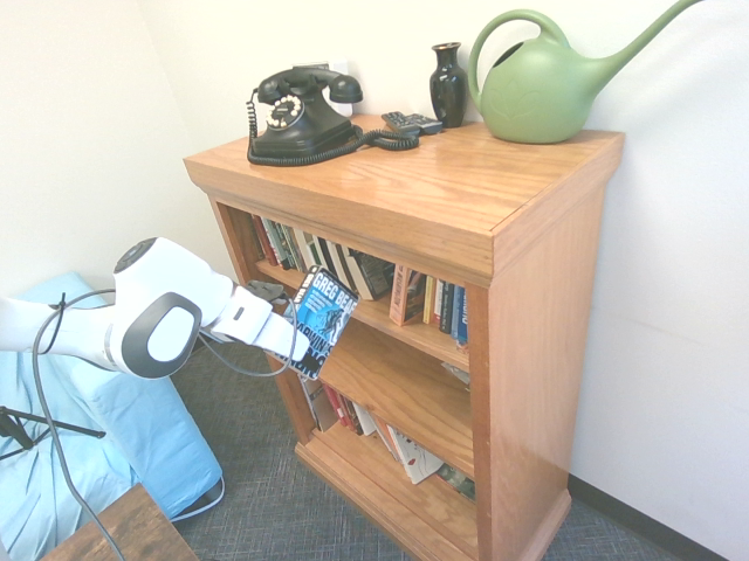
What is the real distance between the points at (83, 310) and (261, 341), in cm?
24.2
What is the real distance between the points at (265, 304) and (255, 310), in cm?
1.5
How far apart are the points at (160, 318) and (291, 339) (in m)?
0.17
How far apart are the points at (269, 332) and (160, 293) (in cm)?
14.8
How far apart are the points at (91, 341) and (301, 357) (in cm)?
27.7
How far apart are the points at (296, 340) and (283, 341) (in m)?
0.02
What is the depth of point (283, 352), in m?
0.65
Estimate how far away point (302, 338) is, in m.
0.67
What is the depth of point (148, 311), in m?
0.57
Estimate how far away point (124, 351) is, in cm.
55.2
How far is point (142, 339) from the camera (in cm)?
55.3
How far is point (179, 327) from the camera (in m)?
0.58
